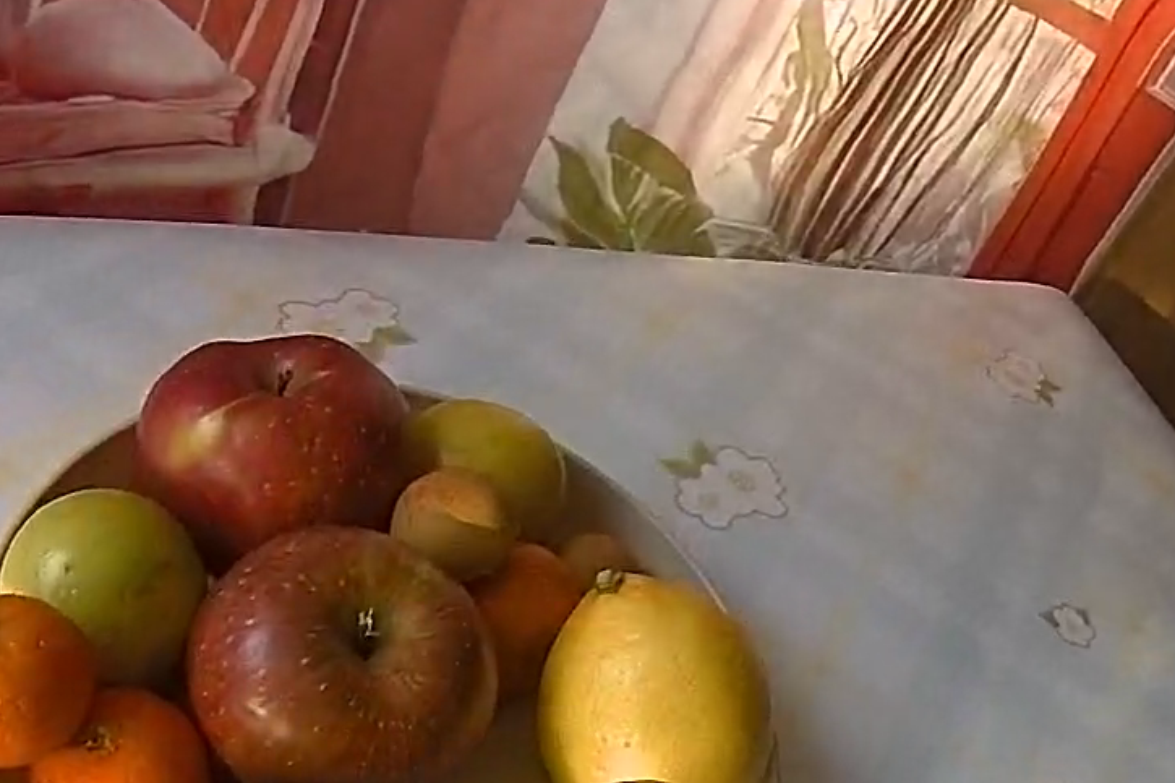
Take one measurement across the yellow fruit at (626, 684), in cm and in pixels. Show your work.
Real size ≈ 5.2 cm
Edges: (541, 678), (767, 696)
Size in pixels = √((767 - 541)² + (696 - 678)²) = 227 px
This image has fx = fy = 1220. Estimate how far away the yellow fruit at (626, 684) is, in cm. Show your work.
Depth = focal length × real size / size in pixels = 1220 × 5.2 / 227 = 27.9 cm
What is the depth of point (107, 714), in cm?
23.2
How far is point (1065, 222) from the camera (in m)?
0.70
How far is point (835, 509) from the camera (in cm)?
42.0
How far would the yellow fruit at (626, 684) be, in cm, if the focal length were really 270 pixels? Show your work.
Depth = focal length × real size / size in pixels = 270 × 5.2 / 227 = 6.2 cm
